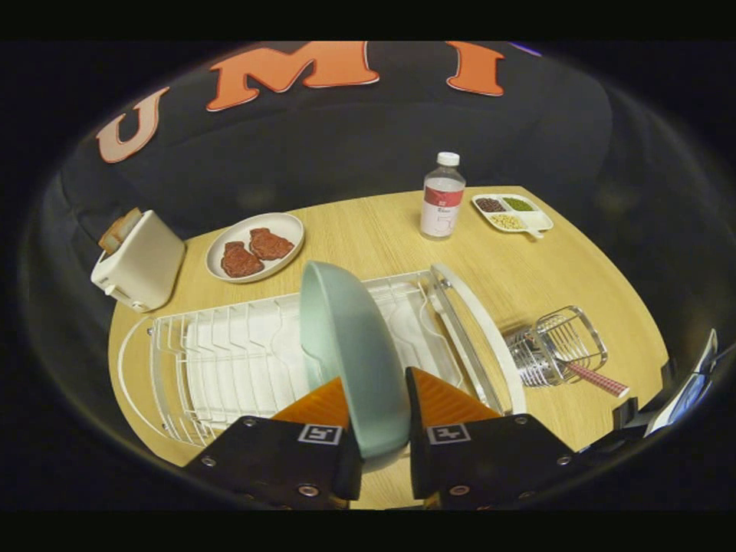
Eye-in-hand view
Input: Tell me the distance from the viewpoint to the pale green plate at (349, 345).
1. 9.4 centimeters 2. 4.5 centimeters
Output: 1. 9.4 centimeters
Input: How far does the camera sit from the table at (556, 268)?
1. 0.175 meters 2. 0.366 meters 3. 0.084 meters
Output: 2. 0.366 meters
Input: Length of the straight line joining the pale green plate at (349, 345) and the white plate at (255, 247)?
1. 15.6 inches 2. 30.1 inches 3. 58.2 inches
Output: 1. 15.6 inches
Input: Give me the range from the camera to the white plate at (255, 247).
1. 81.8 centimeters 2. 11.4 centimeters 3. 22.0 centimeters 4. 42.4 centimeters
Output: 4. 42.4 centimeters
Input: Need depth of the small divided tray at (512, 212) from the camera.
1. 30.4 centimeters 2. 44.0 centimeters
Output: 2. 44.0 centimeters
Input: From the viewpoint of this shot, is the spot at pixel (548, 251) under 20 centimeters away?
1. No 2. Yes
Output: 1. No
